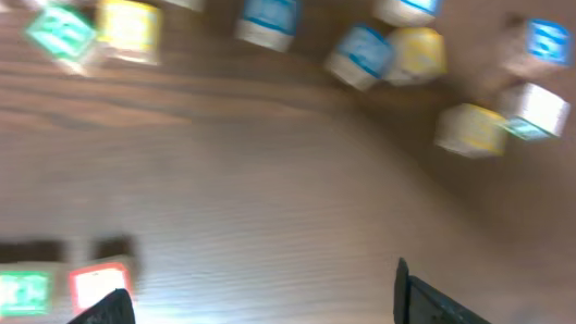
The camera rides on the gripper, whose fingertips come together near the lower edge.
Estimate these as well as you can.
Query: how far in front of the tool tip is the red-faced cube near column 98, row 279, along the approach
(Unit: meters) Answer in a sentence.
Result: The red-faced cube near column 98, row 279 lies ahead of the gripper tips, along the gripper axis, by 0.11 m.
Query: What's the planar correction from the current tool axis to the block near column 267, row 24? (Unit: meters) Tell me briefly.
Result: Shift 0.01 m right and 0.07 m up.
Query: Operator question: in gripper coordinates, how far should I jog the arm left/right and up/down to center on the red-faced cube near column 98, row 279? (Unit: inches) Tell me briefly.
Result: Move 4 in left and 3 in down.
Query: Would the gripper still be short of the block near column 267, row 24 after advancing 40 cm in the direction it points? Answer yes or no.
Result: no
